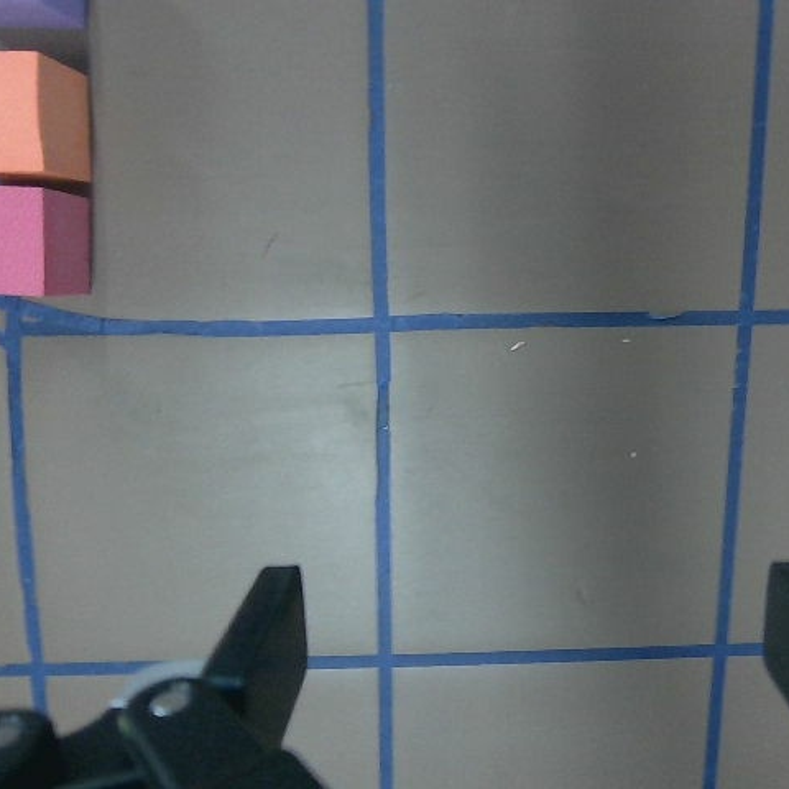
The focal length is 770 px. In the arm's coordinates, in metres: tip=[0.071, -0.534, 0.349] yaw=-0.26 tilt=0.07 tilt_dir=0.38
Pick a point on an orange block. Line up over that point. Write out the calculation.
Orange block: pixel (13, 107)
Spot straight below the gripper: (478, 363)
Gap right in the image ~ -0.248 m
Gap up in the image ~ 0.150 m
Image right, in the arm's axes = (cos(yaw), sin(yaw)) = (cos(-0.26), sin(-0.26)) = (0.966, -0.257)
Image up, in the arm's axes = (-sin(yaw), cos(yaw)) = (0.257, 0.966)
Move = gap right * image right + gap up * image up = -0.248 * (0.966, -0.257) + 0.150 * (0.257, 0.966) = (-0.201, 0.209) m
Target = tip + move = (0.071, -0.534) + (-0.201, 0.209) = (-0.130, -0.325) m
Distance to move = sqrt((-0.201)**2 + 0.209**2) = 0.290 m
Lined up before the move (within 0.02 m)? 0.290 >= 0.02, so no
